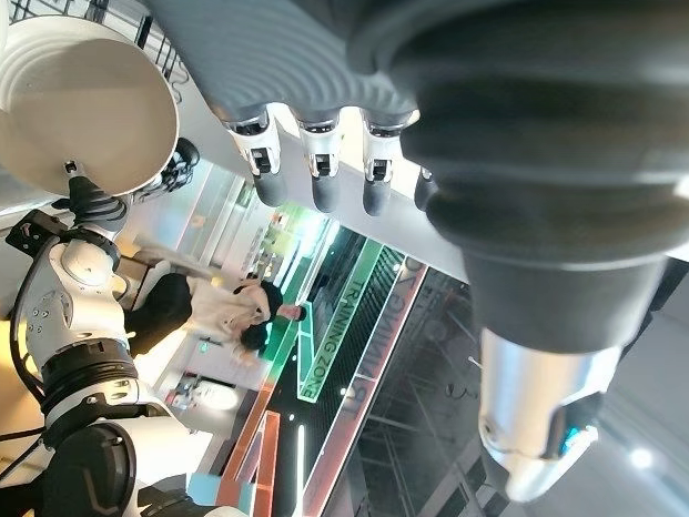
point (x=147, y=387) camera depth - 33.6cm
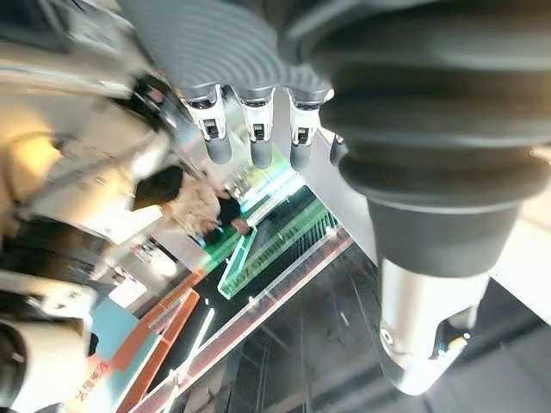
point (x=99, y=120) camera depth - 21.8cm
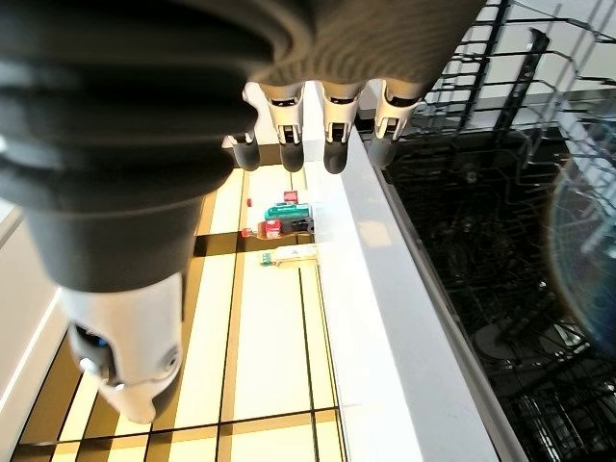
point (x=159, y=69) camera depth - 4.9cm
